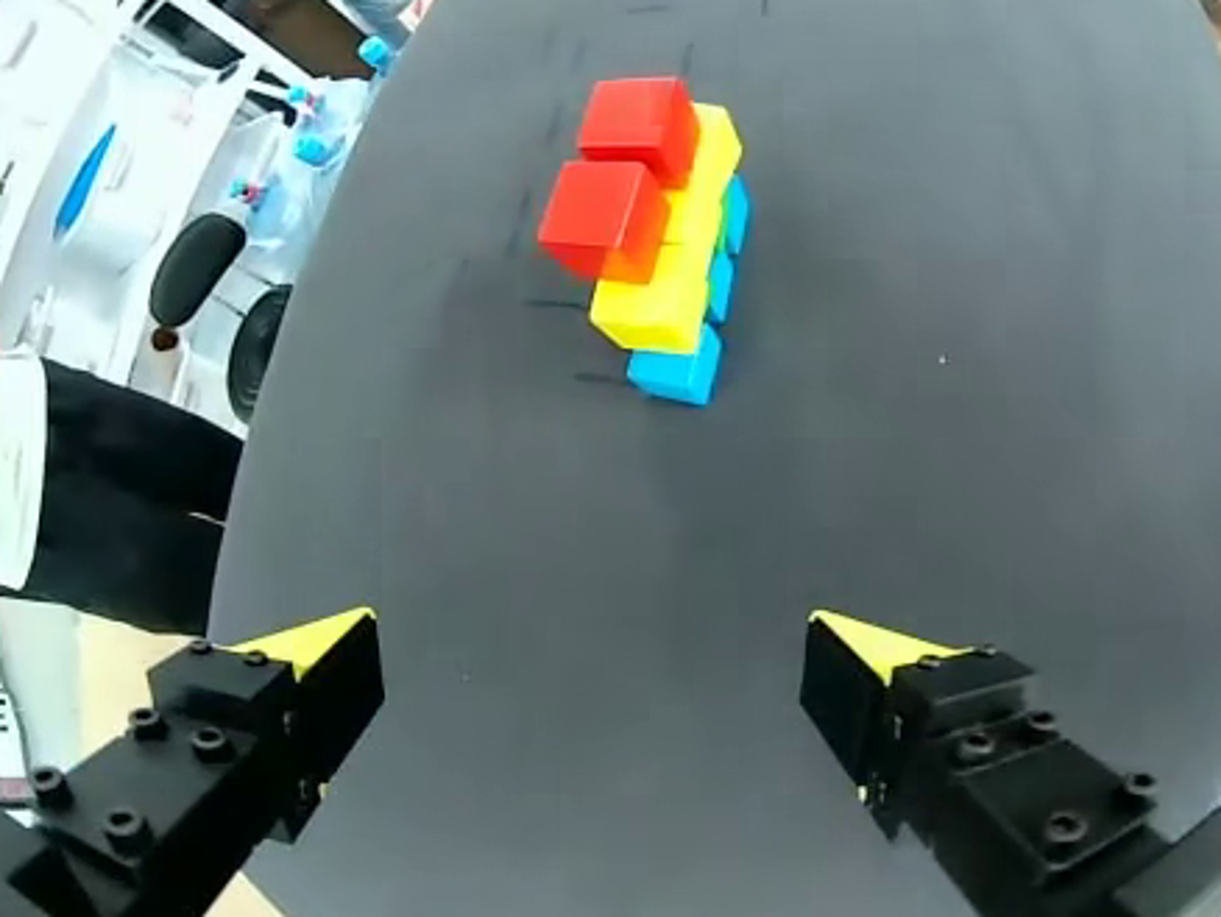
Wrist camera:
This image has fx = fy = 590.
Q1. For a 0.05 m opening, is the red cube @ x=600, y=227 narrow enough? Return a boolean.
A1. True

